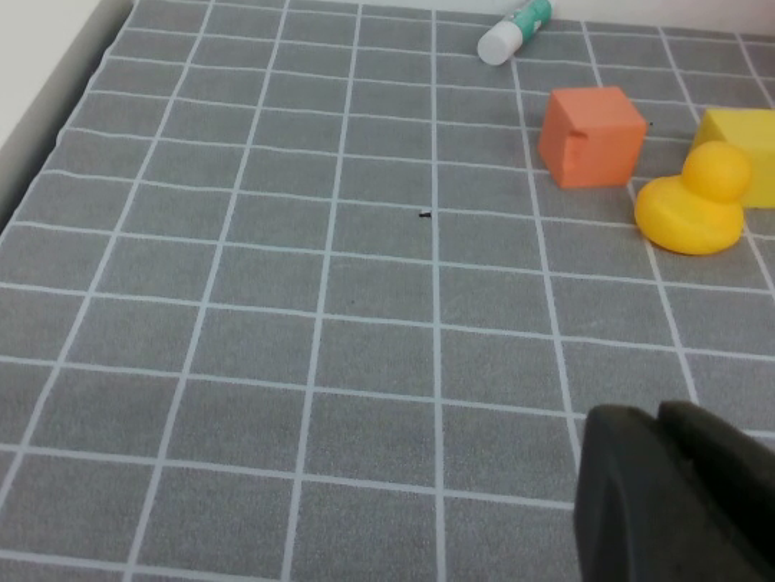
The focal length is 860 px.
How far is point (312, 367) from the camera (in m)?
0.347
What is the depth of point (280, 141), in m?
0.470
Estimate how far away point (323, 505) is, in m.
0.300
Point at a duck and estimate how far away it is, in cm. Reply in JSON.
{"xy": [691, 211], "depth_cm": 39.3}
